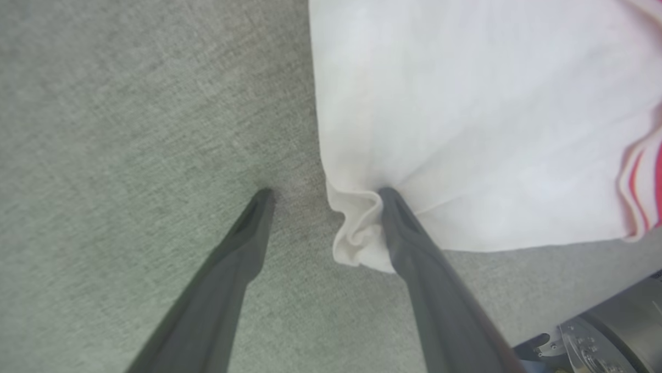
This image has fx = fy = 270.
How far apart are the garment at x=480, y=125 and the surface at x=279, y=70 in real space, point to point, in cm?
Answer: 7.0 cm or so.
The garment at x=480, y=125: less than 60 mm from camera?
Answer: no
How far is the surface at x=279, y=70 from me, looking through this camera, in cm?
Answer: Somewhere near 8.0 cm.
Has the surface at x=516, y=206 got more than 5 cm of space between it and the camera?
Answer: yes
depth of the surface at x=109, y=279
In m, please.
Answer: It's 0.110 m away.
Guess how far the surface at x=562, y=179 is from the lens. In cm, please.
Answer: I'd estimate 10.2 cm.
